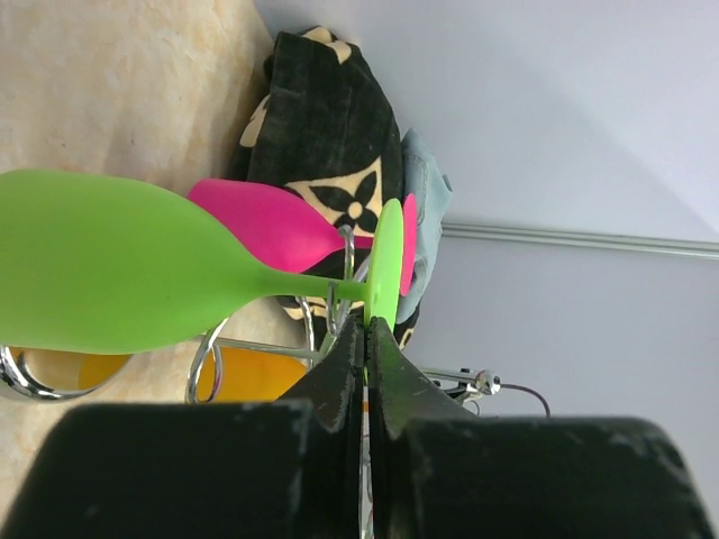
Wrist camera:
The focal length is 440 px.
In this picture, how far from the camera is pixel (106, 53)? approx. 337 millimetres
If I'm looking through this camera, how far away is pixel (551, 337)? approx. 1080 millimetres
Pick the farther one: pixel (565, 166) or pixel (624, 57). pixel (565, 166)
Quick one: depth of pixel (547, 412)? approx. 34 millimetres
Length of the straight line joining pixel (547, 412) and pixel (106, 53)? approx. 414 millimetres
